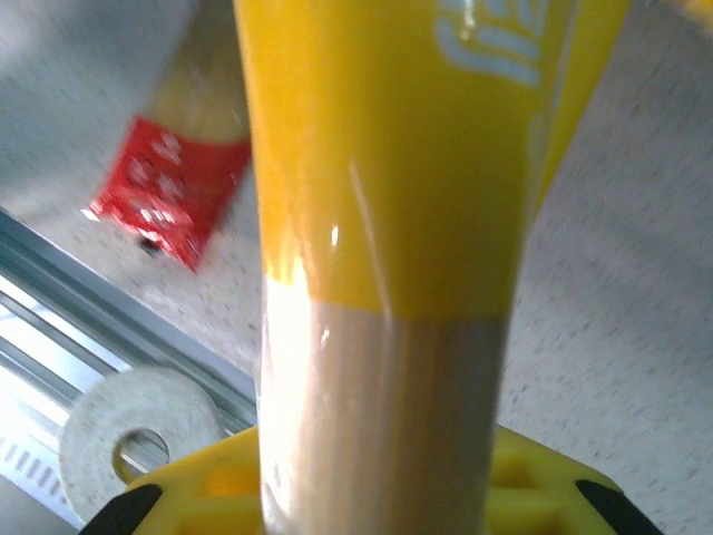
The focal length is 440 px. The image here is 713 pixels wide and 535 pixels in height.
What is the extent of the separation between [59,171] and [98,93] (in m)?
0.065

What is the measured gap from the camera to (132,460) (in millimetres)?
311

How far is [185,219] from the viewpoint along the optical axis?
0.285 metres

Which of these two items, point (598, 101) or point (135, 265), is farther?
point (135, 265)

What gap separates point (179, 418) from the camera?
0.302 metres

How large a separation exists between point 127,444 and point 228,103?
0.248 m

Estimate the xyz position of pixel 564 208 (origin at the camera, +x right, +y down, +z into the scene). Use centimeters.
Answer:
(13.7, -4.2, 28.8)

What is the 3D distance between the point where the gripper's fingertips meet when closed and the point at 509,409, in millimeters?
230

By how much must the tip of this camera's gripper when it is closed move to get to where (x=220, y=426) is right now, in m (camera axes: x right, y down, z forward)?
(-0.098, 0.073, 0.210)

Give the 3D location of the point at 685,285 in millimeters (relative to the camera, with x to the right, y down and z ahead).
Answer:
(214, 9, 281)

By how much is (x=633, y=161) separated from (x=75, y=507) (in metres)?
0.449

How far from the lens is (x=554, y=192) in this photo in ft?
0.947

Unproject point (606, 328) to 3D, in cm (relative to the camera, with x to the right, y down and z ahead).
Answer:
(16.4, 3.7, 28.6)

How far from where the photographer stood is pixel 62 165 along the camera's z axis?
321 mm

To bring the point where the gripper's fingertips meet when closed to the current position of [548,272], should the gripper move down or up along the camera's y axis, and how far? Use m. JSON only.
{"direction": "up", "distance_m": 0.034}

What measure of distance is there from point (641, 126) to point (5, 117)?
1.489 feet

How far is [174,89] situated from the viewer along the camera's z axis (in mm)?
283

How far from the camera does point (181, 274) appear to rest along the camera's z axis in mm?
313

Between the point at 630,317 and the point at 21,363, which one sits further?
the point at 21,363

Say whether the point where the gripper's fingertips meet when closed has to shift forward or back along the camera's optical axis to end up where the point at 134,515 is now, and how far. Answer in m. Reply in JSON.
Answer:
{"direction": "back", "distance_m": 0.038}

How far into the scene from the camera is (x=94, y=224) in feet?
1.046

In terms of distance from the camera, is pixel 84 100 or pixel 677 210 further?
pixel 84 100

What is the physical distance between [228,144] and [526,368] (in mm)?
246

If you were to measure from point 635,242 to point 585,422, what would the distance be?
4.88 inches

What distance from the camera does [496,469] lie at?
0.214 feet
